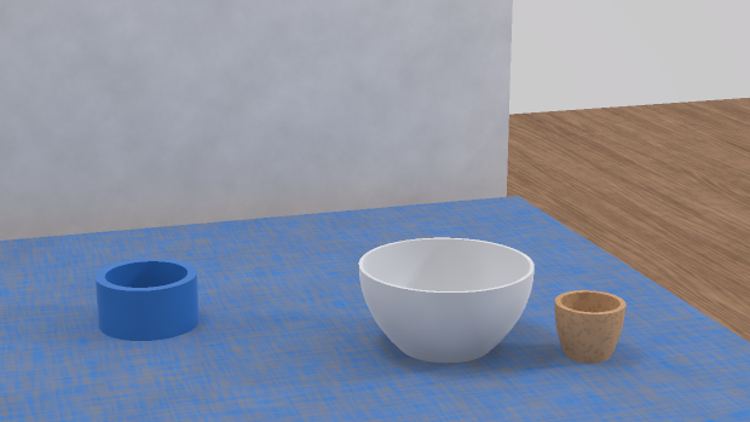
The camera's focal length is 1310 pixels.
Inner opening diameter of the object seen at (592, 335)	5.1 centimeters
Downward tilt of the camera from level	16°
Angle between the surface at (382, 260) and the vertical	7°
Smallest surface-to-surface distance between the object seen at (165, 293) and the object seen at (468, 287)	15.8 centimeters
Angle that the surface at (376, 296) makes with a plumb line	9°
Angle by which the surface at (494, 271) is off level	75°
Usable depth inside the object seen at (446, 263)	6.9 centimeters
